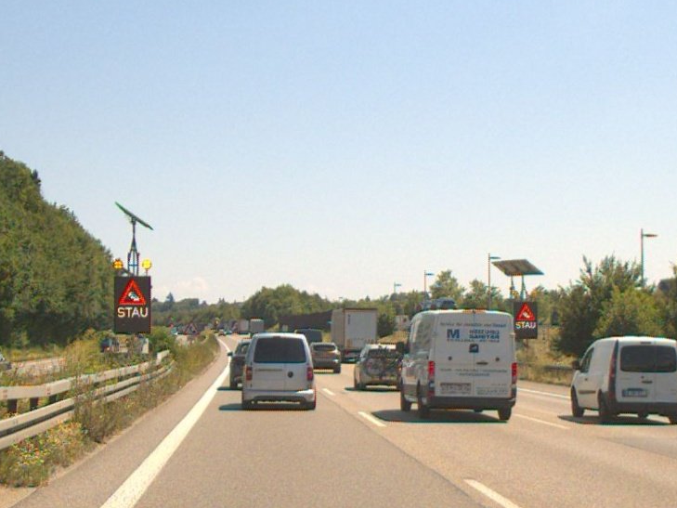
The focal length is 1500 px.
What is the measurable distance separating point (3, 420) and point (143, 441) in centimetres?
467

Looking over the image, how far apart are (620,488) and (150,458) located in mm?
6704

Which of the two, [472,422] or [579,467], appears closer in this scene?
[579,467]

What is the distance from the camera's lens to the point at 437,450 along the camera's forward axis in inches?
860

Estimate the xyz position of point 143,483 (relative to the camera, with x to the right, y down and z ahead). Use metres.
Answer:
(-2.16, 2.42, 16.45)

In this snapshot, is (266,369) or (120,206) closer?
(266,369)

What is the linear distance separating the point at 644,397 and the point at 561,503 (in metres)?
16.8

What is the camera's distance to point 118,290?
56.0 m

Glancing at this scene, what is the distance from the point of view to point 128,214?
56.3 meters

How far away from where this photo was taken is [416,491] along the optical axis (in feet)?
51.5

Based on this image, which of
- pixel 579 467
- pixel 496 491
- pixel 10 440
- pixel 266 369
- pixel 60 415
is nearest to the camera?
pixel 496 491

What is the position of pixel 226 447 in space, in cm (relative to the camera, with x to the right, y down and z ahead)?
(-169, 275, 2233)

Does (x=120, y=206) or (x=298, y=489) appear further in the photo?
(x=120, y=206)

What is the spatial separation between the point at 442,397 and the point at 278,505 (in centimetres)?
1683

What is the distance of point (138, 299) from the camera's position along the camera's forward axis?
184 ft

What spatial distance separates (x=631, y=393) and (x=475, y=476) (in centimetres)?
1388

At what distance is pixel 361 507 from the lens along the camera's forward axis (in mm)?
14102

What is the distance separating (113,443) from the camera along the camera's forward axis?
23.0m

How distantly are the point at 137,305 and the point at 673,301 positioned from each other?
26.1 m

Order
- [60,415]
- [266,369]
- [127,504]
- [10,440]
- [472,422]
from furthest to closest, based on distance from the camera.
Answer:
[266,369], [472,422], [60,415], [10,440], [127,504]

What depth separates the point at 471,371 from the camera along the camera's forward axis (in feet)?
102

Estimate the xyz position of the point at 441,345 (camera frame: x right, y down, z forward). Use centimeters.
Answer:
(213, 181, 3100)

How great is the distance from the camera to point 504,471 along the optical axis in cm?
1854
